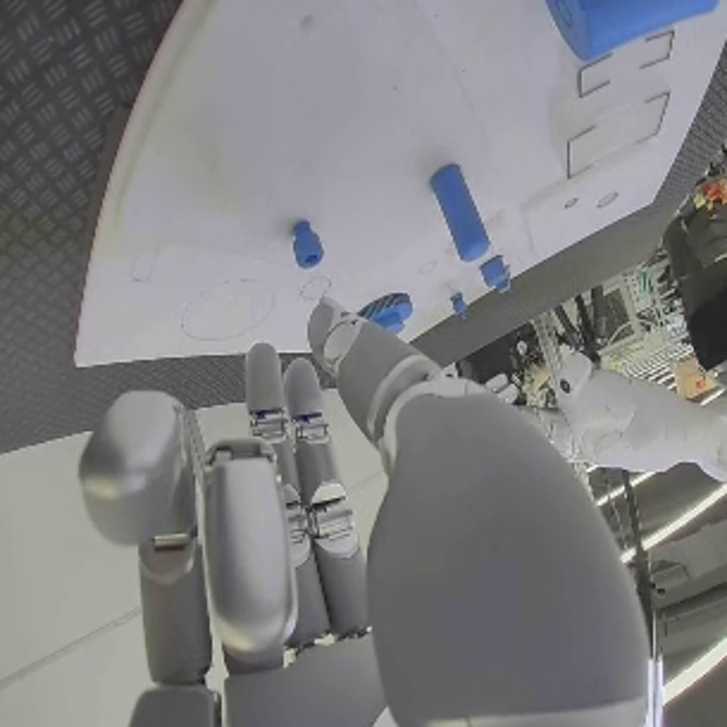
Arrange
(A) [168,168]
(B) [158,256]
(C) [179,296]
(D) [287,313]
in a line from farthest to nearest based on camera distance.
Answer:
1. (D) [287,313]
2. (C) [179,296]
3. (B) [158,256]
4. (A) [168,168]

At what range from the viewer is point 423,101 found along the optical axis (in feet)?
0.409

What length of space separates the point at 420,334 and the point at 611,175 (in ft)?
0.992

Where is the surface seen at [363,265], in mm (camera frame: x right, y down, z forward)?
(0, -57, 234)

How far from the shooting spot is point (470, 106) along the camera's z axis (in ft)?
0.433

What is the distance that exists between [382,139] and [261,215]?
63 mm

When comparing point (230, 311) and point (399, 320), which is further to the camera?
point (399, 320)

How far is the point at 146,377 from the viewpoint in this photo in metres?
0.232

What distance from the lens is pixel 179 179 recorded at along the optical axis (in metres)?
0.112

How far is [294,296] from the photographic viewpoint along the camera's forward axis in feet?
0.769

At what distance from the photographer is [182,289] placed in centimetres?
17.1

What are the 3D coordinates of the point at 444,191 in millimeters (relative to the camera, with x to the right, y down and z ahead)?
(39, -70, 153)

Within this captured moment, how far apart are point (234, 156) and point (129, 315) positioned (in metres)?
0.106

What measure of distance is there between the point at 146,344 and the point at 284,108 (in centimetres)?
15.9

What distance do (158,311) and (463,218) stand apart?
17.4cm

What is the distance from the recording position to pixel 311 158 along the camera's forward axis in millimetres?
133

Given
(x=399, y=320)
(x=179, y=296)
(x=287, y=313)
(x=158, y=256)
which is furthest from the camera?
(x=399, y=320)

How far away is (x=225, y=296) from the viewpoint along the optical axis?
0.196 metres

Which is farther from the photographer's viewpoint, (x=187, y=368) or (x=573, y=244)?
(x=573, y=244)

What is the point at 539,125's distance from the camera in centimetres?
15.0

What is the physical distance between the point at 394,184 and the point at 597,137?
0.118 metres

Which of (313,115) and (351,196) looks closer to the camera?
(313,115)

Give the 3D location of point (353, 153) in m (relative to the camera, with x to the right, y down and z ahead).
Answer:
(-0.005, -0.077, 0.140)
